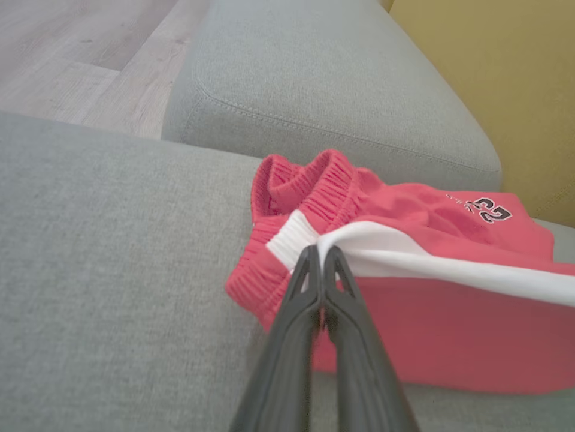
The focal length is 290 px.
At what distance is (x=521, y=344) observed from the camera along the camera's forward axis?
13.7 cm

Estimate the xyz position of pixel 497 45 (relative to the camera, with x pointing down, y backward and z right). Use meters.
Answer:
(-0.377, -0.595, 0.459)

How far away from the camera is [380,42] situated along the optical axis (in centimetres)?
63.0

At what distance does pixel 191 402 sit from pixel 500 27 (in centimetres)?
85.3

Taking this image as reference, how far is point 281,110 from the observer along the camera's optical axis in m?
0.382

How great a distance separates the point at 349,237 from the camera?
0.102m

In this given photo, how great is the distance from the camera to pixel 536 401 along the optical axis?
14.8cm

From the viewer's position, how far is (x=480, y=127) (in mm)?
549

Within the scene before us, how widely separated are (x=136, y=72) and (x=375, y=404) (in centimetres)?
115.0

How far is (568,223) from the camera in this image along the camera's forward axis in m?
0.459

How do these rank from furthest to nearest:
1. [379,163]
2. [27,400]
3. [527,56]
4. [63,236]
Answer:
[527,56], [379,163], [63,236], [27,400]

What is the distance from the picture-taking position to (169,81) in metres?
0.987

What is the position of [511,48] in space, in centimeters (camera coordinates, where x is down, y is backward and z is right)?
(-34.9, -55.7, 46.3)

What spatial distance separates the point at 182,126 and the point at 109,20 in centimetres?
111.0

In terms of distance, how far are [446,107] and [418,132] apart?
0.145 m

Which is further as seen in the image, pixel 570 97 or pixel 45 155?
pixel 570 97

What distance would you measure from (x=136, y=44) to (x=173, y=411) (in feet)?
4.195

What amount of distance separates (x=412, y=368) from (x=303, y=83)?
1.249 feet

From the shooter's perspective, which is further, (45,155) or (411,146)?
(411,146)

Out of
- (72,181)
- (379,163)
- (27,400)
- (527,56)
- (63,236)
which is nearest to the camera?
(27,400)

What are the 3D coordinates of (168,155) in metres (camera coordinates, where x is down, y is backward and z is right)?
(-0.045, -0.234, -0.089)

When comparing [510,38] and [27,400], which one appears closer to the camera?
[27,400]

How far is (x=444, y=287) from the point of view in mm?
117
